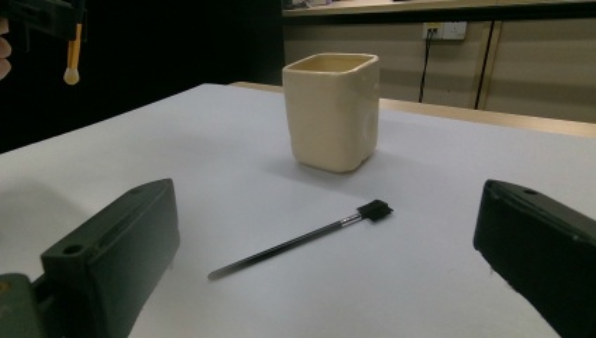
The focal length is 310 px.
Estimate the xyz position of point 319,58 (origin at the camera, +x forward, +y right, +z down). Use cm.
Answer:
(35.3, 2.6, -12.7)

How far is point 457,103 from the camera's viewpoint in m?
1.434

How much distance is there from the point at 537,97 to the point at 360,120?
4.402ft

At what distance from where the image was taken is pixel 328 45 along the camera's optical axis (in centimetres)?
164.9

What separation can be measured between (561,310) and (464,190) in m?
0.245

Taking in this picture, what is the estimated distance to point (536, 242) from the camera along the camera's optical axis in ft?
0.219

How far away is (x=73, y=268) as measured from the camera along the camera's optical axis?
53 millimetres

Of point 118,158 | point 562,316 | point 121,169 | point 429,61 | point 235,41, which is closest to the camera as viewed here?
point 562,316

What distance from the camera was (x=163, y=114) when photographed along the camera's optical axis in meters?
0.574

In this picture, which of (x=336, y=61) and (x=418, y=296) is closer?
(x=418, y=296)

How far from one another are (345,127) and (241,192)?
0.127m

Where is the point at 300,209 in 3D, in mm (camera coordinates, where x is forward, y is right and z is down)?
(289, 3, 39)

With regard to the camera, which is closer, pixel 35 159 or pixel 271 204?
pixel 271 204

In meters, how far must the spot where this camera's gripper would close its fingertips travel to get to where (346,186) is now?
0.205

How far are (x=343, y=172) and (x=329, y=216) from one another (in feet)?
0.242

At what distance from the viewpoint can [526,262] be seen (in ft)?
0.229

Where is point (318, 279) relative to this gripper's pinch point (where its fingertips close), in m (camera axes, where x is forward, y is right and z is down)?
(0.105, 0.006, 0.073)

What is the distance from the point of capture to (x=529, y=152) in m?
0.332

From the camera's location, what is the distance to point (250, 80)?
1372 millimetres

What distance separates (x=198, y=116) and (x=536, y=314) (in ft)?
1.689

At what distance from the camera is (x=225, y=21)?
1.183m

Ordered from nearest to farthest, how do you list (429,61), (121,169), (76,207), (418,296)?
(418,296), (76,207), (121,169), (429,61)

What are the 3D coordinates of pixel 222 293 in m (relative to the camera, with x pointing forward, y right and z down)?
(0.216, -0.053, 0.089)

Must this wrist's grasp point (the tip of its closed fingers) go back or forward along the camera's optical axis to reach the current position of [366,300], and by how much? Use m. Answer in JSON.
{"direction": "forward", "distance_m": 0.087}

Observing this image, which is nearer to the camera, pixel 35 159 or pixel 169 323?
pixel 169 323

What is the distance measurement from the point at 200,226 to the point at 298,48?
165.3cm

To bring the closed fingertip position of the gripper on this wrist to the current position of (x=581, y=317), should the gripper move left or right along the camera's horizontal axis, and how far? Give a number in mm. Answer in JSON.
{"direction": "right", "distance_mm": 48}
